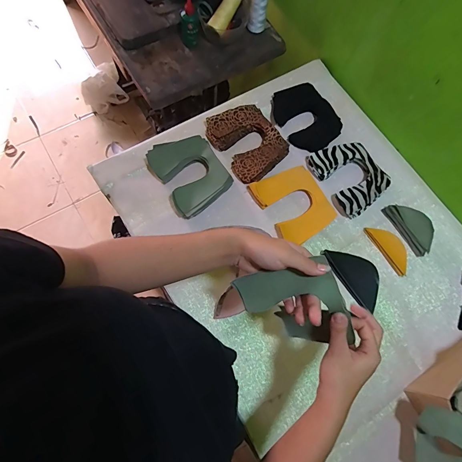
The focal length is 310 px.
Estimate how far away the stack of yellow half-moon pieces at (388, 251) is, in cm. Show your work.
Endpoints: (368, 227), (405, 275)
True size ~ 12.1 cm
Size in the image = sqrt((405 - 368)**2 + (275 - 227)**2) = 61 px
Depth = focal length * true size / size in the image = 310 * 12.1 / 61 = 61.5 cm
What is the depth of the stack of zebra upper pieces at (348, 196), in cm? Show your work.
Endpoints: (316, 151), (366, 210)
True size ~ 16.2 cm
Size in the image = sqrt((366 - 316)**2 + (210 - 151)**2) = 77 px
Depth = focal length * true size / size in the image = 310 * 16.2 / 77 = 65.2 cm
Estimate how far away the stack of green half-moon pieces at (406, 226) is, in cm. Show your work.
Endpoints: (390, 205), (428, 253)
True size ~ 12.5 cm
Size in the image = sqrt((428 - 390)**2 + (253 - 205)**2) = 61 px
Depth = focal length * true size / size in the image = 310 * 12.5 / 61 = 63.5 cm
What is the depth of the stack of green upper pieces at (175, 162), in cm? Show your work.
Endpoints: (153, 145), (199, 213)
True size ~ 16.6 cm
Size in the image = sqrt((199 - 153)**2 + (213 - 145)**2) = 82 px
Depth = focal length * true size / size in the image = 310 * 16.6 / 82 = 62.8 cm
